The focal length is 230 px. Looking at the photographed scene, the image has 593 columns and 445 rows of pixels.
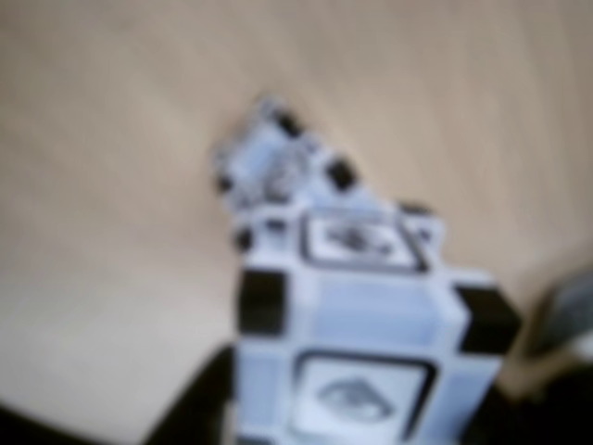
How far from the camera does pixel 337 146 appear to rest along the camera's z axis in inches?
6.71

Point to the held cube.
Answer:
(361, 366)
